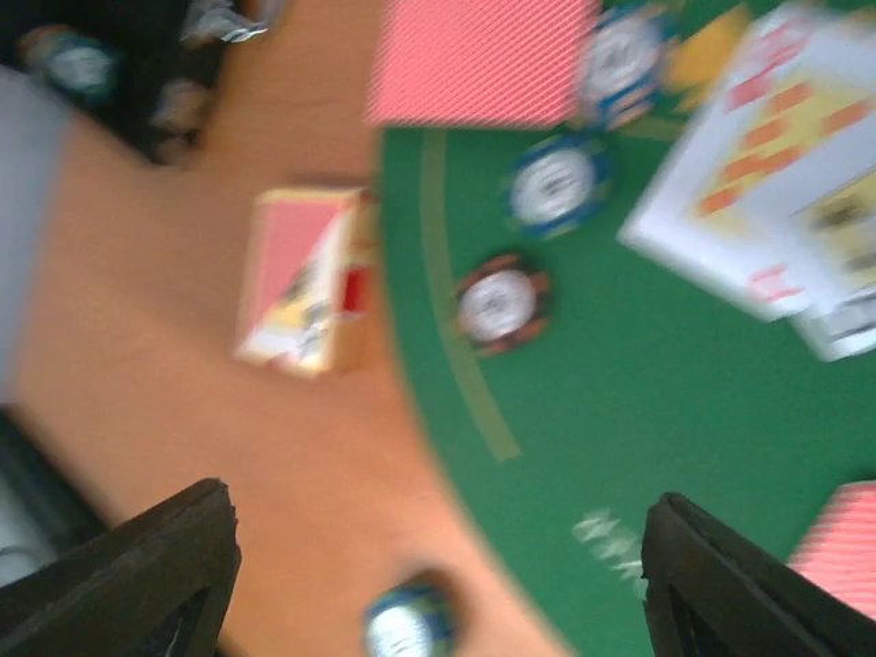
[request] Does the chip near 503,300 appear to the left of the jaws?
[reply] no
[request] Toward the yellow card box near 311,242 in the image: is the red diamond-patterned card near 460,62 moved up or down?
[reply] down
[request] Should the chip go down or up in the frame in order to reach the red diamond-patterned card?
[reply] up
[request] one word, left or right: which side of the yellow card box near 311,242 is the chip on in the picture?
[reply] right
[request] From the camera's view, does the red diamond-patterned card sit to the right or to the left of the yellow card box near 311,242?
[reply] right
